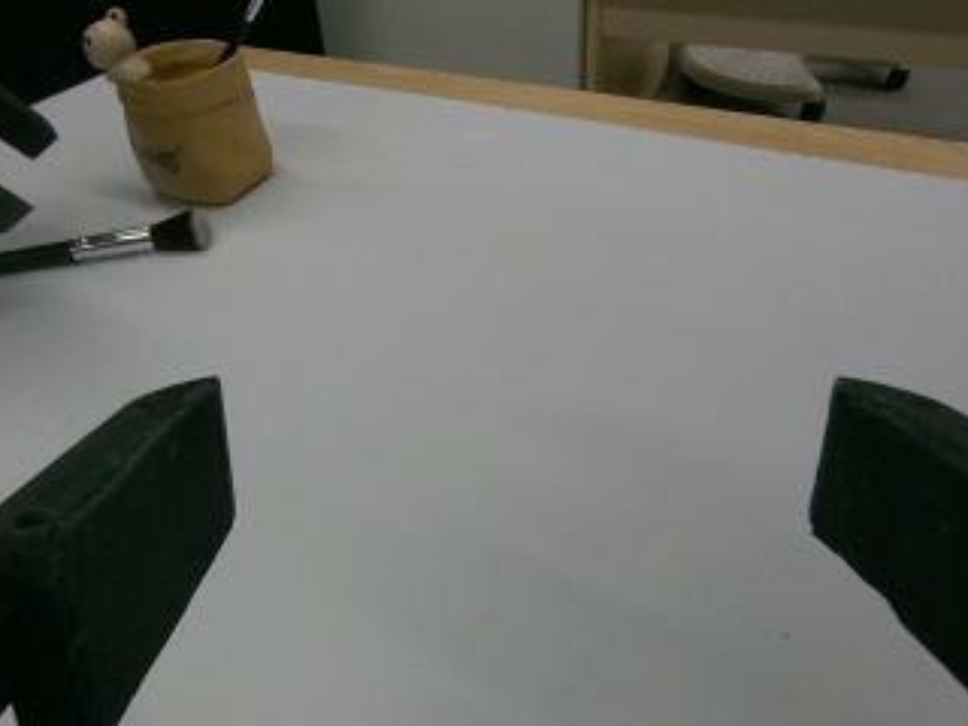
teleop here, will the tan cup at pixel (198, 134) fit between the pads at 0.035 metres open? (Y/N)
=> N
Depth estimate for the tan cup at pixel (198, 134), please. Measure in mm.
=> approx. 374 millimetres
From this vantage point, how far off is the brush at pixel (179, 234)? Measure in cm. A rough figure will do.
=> approx. 36 centimetres
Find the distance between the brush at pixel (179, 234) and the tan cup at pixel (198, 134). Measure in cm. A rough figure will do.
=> approx. 6 centimetres
